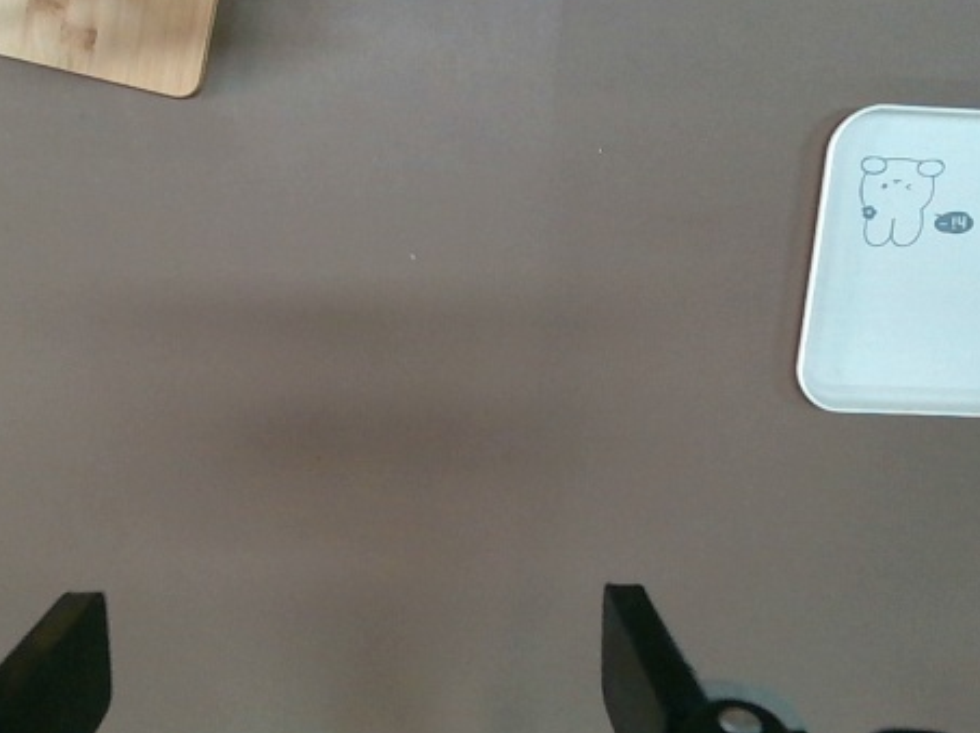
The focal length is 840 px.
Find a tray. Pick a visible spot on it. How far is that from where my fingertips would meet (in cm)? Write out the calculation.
Where the fingertips would meet: pixel (360, 607), depth ~ 16.4 cm
Tray: pixel (952, 292), depth ~ 59.8 cm
Ahead = object depth - fingertip depth = 59.8 - 16.4 = 43.4 cm
Right of the fingertips ~ 39.8 cm
Down from the fingertips ~ -6.0 cm
Distance = sqrt(ahead**2 + right**2 + down**2) = sqrt(43.4**2 + 39.8**2 + (-6.0)**2) = 59.2 cm
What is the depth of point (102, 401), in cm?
60.0
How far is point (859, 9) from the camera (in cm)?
55.9
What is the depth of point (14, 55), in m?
0.547
